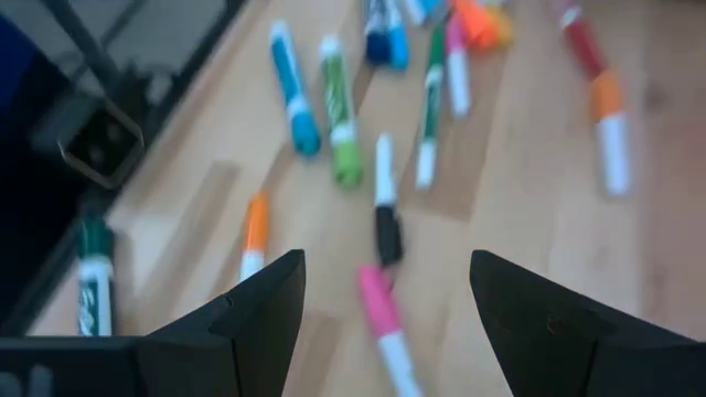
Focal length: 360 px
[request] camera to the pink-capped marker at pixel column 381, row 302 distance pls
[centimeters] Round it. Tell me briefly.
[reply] 19cm or so.
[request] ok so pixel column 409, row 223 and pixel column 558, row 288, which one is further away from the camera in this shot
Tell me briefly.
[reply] pixel column 409, row 223
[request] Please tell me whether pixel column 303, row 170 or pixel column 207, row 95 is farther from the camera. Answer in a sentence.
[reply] Pixel column 207, row 95 is more distant.
